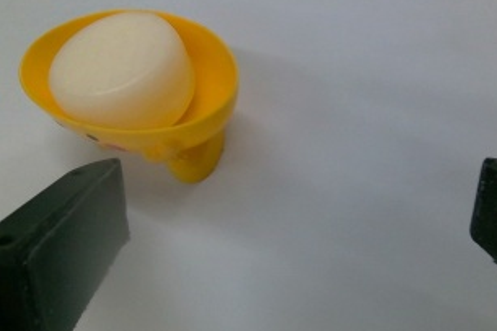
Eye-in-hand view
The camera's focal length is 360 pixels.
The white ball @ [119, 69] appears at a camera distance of 16 cm.
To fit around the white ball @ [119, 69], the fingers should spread 7 cm.
